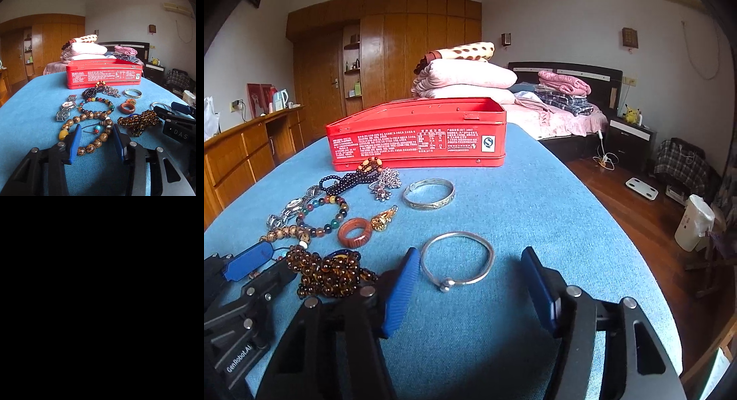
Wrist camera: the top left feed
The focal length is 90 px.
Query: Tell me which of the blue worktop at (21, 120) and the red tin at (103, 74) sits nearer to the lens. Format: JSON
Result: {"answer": "blue worktop"}
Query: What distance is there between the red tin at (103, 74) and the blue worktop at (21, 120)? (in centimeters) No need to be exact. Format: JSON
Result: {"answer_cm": 24}
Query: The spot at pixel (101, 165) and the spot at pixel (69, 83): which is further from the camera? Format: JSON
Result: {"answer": "spot at pixel (69, 83)"}
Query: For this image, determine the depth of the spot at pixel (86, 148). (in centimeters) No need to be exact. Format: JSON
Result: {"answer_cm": 10}
